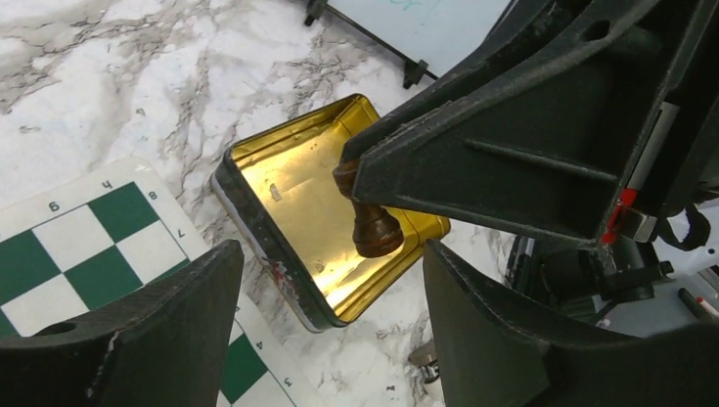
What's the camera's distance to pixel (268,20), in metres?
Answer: About 0.472 metres from the camera.
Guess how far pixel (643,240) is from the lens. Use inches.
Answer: Looks like 5.4 inches.
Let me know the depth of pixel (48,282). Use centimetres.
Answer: Estimated at 27.7 centimetres.
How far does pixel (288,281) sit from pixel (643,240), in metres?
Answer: It comes to 0.264 metres.
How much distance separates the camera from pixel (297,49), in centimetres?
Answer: Looks like 48.0 centimetres.
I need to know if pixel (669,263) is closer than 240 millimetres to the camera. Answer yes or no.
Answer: No.
